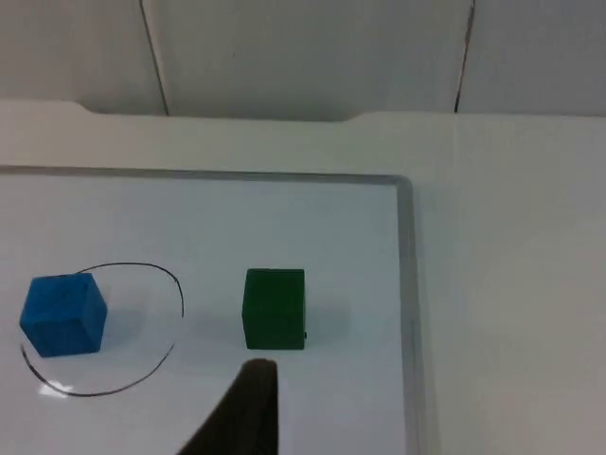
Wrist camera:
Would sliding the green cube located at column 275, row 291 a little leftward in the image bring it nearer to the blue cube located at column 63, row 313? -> yes
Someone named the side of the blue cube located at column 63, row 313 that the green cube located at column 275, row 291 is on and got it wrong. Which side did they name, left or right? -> left
